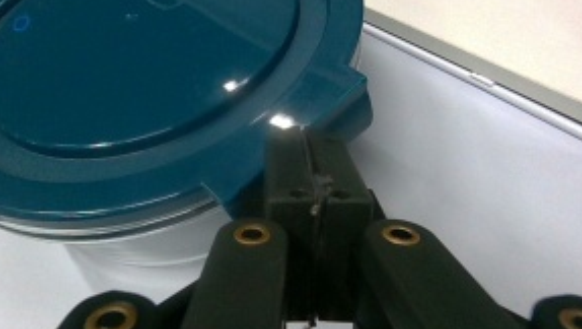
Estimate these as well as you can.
| the spot at pixel (319,29)-the spot at pixel (402,242) closer to camera | The spot at pixel (402,242) |
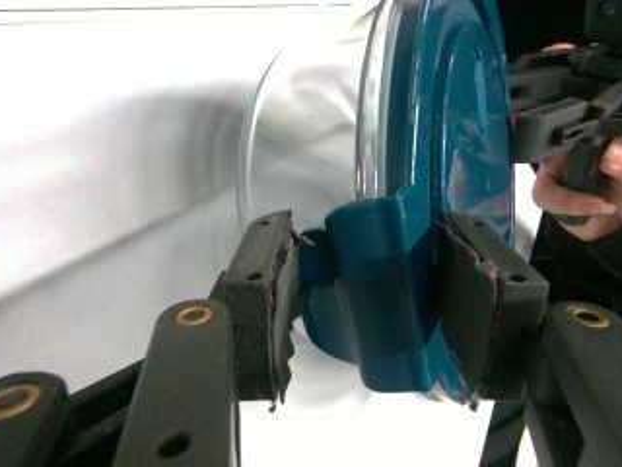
| the spot at pixel (595,230)-the spot at pixel (378,141) closer to camera | The spot at pixel (378,141) |
